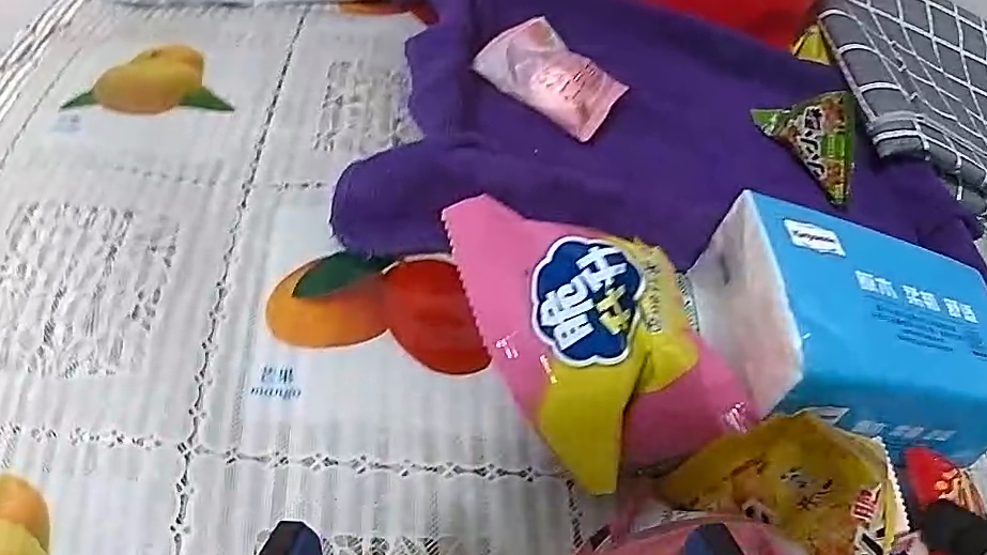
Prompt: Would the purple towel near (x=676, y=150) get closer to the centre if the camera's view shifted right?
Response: Yes

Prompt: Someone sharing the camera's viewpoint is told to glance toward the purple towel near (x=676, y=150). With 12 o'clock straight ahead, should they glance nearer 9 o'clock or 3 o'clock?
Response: 3 o'clock

